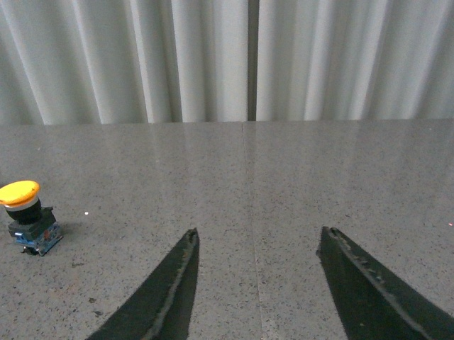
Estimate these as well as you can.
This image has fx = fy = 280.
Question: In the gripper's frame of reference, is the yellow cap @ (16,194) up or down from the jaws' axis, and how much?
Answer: 8.4 centimeters down

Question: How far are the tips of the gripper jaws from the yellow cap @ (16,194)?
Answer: about 27.2 centimeters

